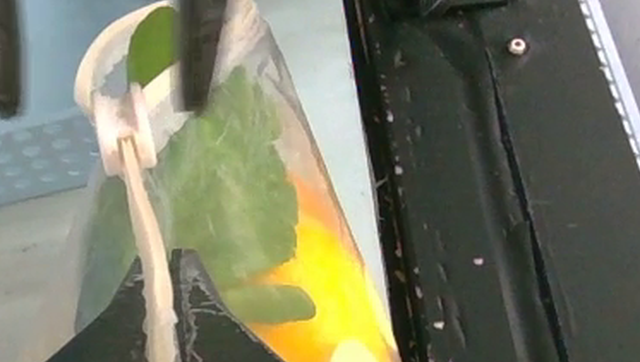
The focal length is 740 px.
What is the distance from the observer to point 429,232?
385 mm

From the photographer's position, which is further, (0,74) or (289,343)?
(289,343)

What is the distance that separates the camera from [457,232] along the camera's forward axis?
1.265 ft

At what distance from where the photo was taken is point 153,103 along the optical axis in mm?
136

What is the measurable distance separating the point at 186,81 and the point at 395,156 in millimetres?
282

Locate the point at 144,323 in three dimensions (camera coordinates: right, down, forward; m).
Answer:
(-0.024, 0.020, 0.099)

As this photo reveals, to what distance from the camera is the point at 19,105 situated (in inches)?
4.81

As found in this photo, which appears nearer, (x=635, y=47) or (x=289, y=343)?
(x=289, y=343)

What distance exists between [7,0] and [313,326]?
0.378 ft

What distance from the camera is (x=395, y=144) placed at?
0.41 meters

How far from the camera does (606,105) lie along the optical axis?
41.9cm

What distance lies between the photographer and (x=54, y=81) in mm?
419

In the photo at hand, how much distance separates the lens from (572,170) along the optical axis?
1.315ft

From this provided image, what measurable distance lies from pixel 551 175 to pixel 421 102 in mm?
75

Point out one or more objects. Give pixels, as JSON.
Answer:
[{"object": "zipper", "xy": [146, 215]}]

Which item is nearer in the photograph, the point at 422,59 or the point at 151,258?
the point at 151,258

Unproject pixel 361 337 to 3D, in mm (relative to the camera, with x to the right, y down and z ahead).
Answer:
(10, 42, 204)

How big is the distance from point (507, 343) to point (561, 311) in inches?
1.17
